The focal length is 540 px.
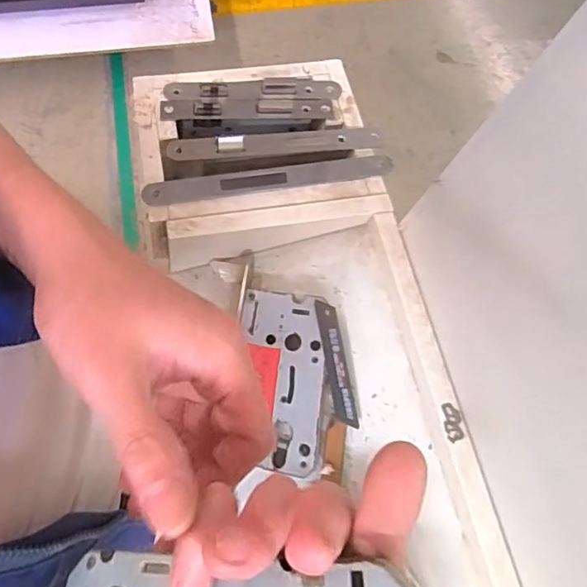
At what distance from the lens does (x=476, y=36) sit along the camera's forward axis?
2.211 metres

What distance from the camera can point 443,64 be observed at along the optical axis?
83.80 inches

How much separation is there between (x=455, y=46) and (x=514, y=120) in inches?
83.70

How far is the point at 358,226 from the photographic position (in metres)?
0.515

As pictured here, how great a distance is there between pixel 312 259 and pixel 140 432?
0.331 meters

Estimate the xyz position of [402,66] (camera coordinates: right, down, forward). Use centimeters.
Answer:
(43.2, -92.3, 212.8)

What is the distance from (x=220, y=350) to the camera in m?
0.237

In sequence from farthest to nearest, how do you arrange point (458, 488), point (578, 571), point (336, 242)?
point (336, 242)
point (458, 488)
point (578, 571)

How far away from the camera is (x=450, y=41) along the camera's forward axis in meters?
2.197

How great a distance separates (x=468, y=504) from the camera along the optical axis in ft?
1.454

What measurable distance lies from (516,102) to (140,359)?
0.260 m

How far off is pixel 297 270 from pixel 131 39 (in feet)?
5.499

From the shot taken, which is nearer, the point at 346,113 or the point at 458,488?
the point at 458,488

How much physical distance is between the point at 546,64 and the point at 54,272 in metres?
0.273

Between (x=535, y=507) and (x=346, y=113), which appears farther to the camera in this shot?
(x=346, y=113)

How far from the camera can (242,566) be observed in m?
0.185

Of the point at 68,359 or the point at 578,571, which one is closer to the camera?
the point at 68,359

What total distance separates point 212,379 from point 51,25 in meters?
2.031

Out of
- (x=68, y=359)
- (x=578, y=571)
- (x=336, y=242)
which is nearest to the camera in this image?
(x=68, y=359)

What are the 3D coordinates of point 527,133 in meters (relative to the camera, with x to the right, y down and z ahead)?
(0.134, -0.096, 0.326)

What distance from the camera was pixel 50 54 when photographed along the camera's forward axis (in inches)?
70.01

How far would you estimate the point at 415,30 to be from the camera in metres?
2.209

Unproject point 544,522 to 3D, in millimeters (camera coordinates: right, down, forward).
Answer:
(149, 134, 393)
